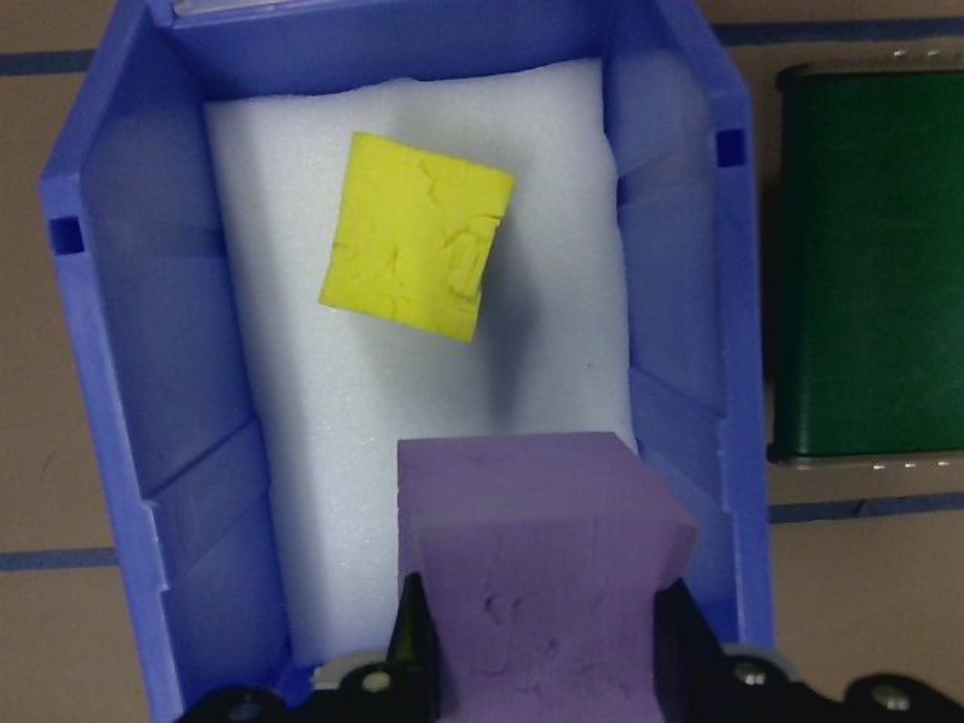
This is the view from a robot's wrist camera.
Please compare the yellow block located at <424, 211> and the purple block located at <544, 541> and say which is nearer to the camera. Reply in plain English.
In the comparison between the yellow block located at <424, 211> and the purple block located at <544, 541>, the closer to the camera is the purple block.
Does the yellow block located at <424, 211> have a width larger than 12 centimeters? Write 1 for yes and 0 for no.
0
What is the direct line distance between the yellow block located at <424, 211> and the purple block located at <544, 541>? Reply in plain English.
The distance of the yellow block located at <424, 211> from the purple block located at <544, 541> is about 14.2 centimeters.
